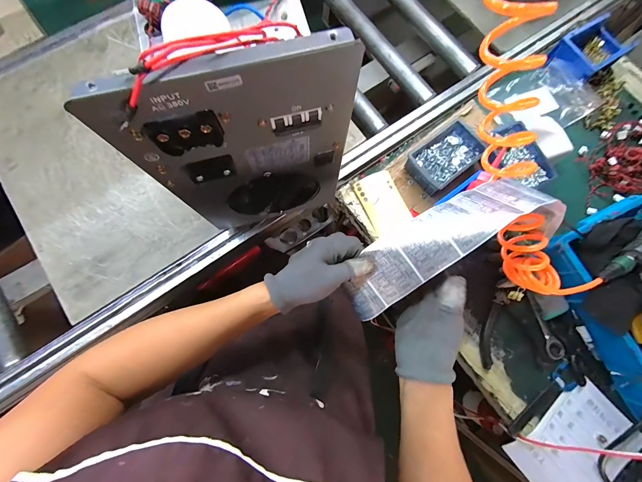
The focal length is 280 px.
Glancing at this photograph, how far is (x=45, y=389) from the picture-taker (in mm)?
247

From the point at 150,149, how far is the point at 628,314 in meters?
0.710

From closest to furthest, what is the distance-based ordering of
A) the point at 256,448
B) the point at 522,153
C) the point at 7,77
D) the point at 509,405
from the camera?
the point at 256,448, the point at 509,405, the point at 522,153, the point at 7,77

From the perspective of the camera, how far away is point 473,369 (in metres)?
0.509

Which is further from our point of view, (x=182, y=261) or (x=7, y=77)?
(x=7, y=77)

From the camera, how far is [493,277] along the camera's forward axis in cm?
53.0

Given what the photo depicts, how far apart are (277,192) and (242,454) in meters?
0.330

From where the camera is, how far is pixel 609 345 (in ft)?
1.589

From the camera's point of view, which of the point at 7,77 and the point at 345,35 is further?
the point at 7,77

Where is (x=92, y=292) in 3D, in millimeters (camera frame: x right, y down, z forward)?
(-446, 99, 546)

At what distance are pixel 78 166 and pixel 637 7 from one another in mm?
2125

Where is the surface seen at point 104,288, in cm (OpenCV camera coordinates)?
(-42.5, 9.2, 54.9)

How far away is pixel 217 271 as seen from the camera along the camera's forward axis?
589 millimetres

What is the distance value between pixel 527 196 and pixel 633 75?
2.094ft

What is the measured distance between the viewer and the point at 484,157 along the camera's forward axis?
39.8 centimetres

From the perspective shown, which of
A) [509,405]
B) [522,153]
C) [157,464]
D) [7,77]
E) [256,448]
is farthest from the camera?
[7,77]

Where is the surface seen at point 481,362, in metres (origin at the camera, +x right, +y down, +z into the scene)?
(0.293, 0.221, 0.511)

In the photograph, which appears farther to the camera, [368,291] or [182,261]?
[182,261]

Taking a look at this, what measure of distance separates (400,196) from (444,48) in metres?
0.472

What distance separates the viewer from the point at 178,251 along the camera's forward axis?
571 mm

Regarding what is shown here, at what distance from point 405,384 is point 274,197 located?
0.319 m

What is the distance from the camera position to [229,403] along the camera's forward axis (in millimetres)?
231

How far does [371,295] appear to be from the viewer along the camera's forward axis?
1.136ft
